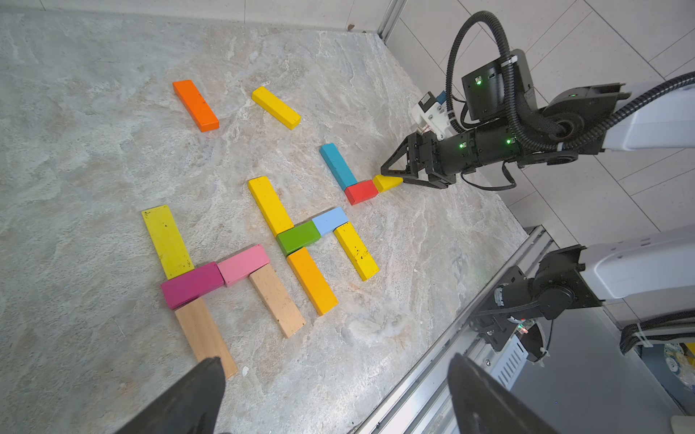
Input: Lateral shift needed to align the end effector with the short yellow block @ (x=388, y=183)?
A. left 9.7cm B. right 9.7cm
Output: B
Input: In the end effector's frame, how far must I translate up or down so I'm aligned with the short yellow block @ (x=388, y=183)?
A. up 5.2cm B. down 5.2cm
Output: B
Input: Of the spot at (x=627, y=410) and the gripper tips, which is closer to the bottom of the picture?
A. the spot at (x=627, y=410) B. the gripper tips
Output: A
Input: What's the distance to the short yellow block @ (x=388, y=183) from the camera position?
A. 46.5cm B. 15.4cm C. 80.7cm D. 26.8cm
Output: A
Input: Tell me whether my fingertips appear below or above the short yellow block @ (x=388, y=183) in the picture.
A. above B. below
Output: B
